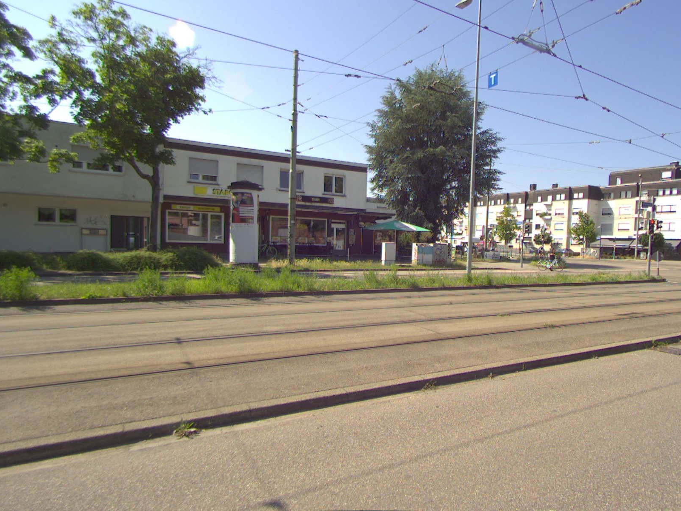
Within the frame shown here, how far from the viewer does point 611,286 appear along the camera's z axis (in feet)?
49.2

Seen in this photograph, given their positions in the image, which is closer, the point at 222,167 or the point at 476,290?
the point at 476,290

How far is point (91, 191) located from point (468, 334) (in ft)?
78.4

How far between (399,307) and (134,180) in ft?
69.8

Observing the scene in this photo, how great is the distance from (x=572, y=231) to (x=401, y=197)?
3943cm

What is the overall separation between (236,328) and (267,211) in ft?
79.9

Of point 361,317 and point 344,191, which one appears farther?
point 344,191

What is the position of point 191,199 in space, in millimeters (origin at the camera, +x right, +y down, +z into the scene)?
(-9561, -3497, 27905)

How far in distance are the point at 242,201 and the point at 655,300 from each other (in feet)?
56.6

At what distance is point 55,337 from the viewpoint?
6.22 meters

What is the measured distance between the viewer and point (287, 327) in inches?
281

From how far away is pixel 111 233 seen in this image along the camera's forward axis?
26895 mm

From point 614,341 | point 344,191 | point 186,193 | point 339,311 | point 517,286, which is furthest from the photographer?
point 344,191

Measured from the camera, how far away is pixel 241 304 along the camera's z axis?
368 inches

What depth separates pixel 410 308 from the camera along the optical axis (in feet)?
30.4

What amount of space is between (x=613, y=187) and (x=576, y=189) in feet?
19.3

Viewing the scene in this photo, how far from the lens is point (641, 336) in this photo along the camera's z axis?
6972mm

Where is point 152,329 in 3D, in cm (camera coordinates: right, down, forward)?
(-292, 112, 675)

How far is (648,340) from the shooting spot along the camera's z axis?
7.04 m

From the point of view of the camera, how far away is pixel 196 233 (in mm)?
28761

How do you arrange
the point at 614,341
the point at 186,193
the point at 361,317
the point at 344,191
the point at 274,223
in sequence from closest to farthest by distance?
the point at 614,341 < the point at 361,317 < the point at 186,193 < the point at 344,191 < the point at 274,223

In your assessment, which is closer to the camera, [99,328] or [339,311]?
[99,328]

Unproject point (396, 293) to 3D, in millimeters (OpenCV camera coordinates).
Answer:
(1586, 1039, 11764)
